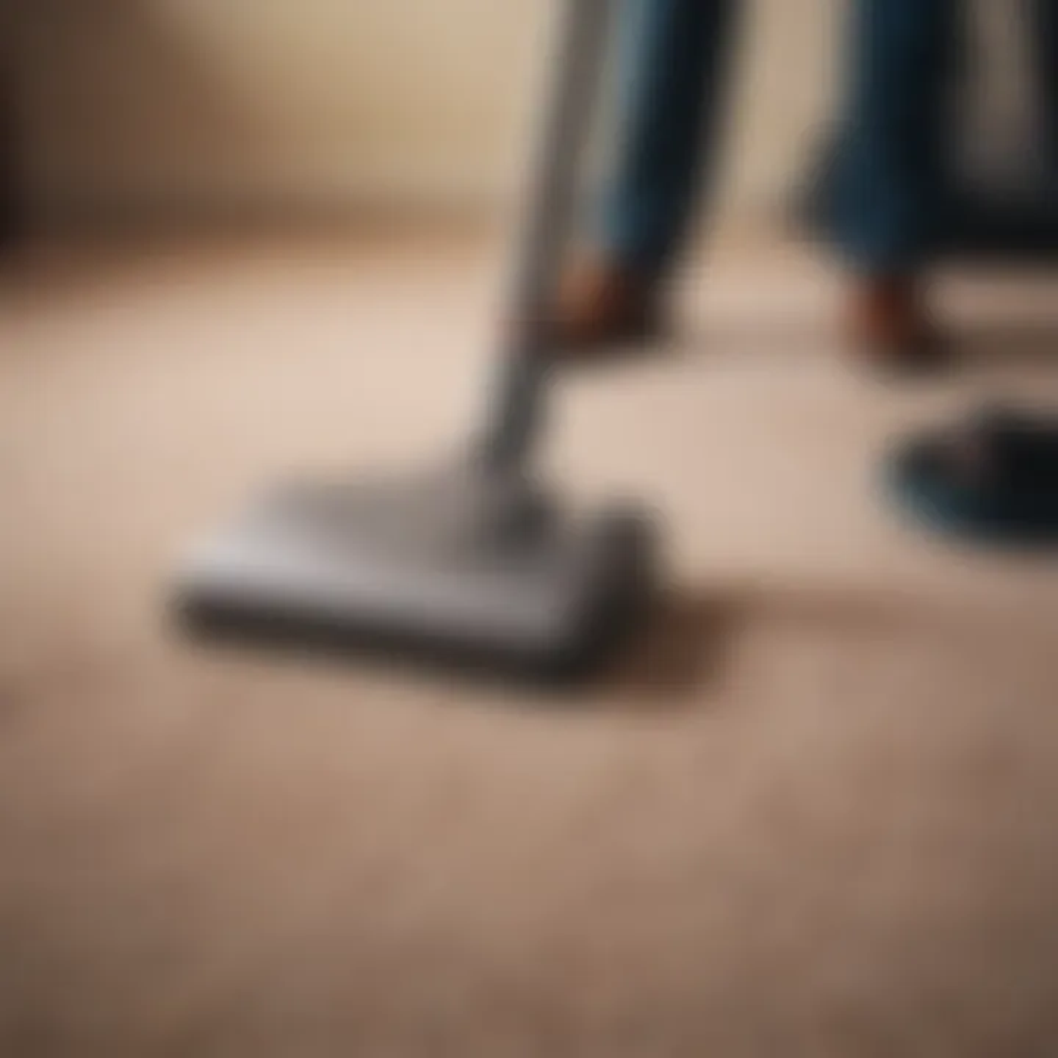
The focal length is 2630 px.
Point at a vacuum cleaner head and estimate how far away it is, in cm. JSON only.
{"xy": [423, 576], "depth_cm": 199.3}
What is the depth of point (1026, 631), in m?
2.08
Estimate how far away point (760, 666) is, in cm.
201.7
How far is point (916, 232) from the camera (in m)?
2.80
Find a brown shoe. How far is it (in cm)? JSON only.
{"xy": [604, 309], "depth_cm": 273.3}
